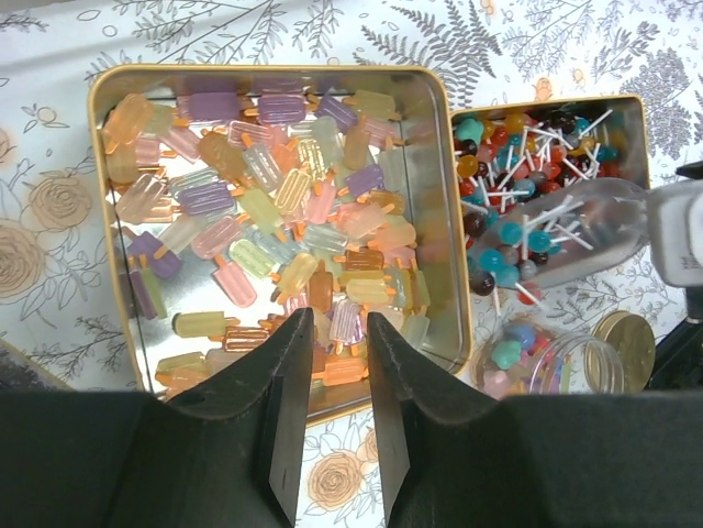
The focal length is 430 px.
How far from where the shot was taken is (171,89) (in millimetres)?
219

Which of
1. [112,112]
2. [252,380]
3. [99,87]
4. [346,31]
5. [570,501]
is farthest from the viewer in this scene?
[346,31]

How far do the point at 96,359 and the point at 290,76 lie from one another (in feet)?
0.596

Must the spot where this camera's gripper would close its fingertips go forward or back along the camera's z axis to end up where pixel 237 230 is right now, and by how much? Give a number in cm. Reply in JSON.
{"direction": "forward", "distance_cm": 9.8}

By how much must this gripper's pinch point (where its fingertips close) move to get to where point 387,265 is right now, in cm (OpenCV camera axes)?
(3.0, -2.0, 13.3)

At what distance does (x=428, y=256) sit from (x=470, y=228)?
0.037 meters

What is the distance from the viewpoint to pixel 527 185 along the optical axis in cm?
32.4

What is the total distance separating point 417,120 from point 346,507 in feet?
0.866

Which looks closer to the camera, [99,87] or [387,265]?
[99,87]

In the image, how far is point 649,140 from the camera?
1.339 feet

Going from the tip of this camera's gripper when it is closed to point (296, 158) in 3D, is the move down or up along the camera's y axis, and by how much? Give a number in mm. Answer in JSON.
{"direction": "up", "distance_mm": 83}

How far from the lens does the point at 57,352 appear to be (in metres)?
0.223

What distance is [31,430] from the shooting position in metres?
0.032

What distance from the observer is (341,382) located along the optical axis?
0.269m

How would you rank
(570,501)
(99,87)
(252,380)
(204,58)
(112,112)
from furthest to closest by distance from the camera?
(204,58), (112,112), (99,87), (252,380), (570,501)

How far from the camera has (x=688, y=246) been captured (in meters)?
0.176

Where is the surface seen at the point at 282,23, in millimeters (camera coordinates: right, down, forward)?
(-37, -149, 260)

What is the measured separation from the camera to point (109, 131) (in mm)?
211

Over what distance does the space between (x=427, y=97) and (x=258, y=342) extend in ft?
0.581

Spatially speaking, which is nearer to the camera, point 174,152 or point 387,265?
point 174,152

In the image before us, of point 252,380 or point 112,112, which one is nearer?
point 252,380

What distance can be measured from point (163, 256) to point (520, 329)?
26.7cm

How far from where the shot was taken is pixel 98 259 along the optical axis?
22.8 cm

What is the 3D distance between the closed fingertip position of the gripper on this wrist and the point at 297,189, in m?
0.128

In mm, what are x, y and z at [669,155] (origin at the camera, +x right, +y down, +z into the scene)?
(324, -111, 422)

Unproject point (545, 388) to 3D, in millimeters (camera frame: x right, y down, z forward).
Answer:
(143, 85, 303)

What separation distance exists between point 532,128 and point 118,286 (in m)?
0.302
